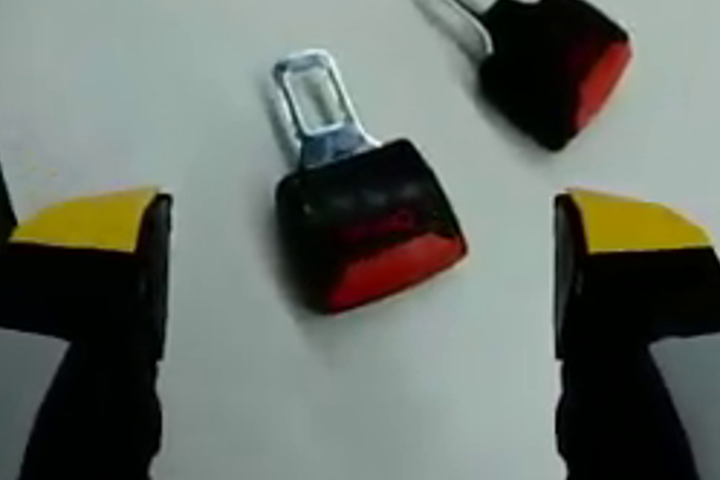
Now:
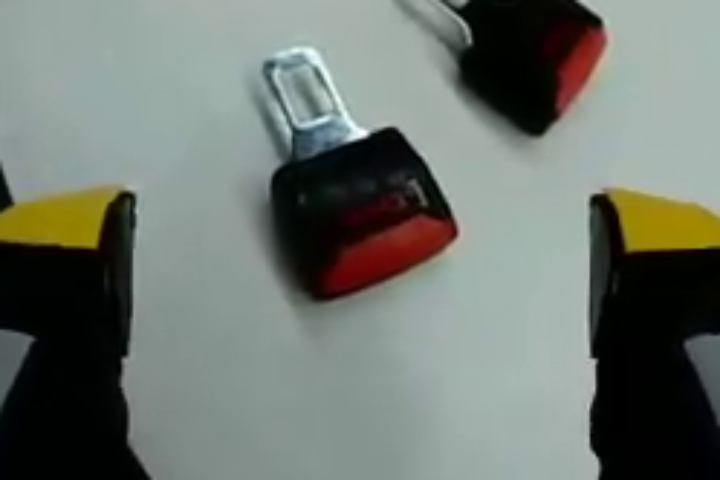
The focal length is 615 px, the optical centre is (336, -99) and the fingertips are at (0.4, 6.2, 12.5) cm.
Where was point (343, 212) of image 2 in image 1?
[349, 224]
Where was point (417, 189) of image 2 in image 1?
[428, 204]
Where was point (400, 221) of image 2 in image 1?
[408, 237]
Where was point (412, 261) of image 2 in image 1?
[419, 277]
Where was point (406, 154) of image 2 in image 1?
[418, 167]
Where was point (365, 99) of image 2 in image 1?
[377, 107]
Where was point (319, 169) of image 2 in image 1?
[327, 178]
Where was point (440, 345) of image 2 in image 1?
[449, 363]
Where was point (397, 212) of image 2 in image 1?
[406, 228]
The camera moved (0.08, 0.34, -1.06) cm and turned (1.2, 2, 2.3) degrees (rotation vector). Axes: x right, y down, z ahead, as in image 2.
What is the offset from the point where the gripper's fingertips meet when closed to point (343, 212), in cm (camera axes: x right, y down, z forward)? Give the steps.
In image 1: (349, 224)
Lens distortion: too large to triangulate
Depth ≈ 17.7 cm
Right of the camera ≈ 0.2 cm
Down from the camera ≈ 9.8 cm
Offset = (right, down, depth) - fingertips = (0.2, 9.8, 17.7) - (0.4, 6.2, 12.5) = (-0.2, 3.6, 5.2) cm
Would closing now pinch that exact spot? no
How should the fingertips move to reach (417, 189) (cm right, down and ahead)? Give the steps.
In image 1: (428, 204)
Lens distortion: too large to triangulate
Depth ≈ 18.4 cm
Right of the camera ≈ 2.7 cm
Down from the camera ≈ 9.4 cm
Offset = (right, down, depth) - fingertips = (2.7, 9.4, 18.4) - (0.4, 6.2, 12.5) = (2.3, 3.2, 5.9) cm
Would closing now pinch that exact spot? no
